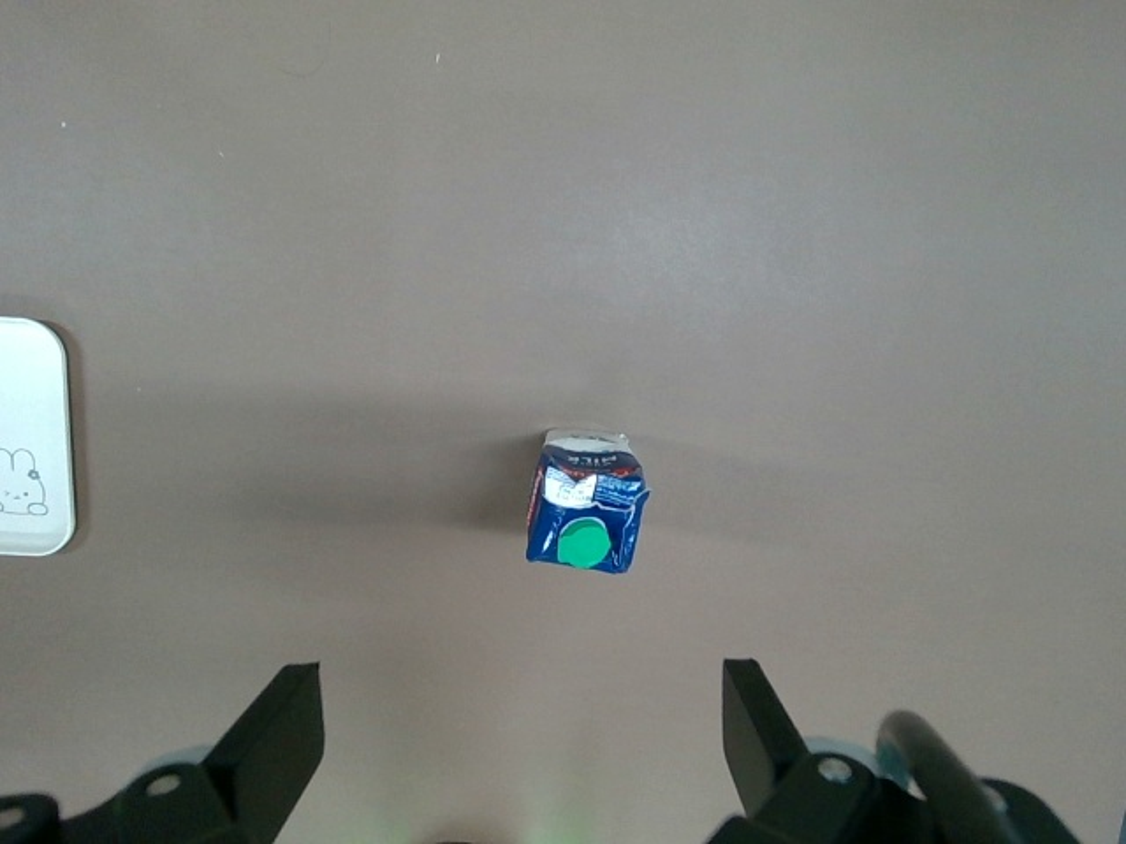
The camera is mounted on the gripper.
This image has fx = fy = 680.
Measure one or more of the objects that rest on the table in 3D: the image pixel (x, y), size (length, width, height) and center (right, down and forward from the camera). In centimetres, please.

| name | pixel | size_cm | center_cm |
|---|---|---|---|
| blue small box | [590, 493] | [7.1, 7.0, 20.1] | [1.5, 4.6, 52.8] |

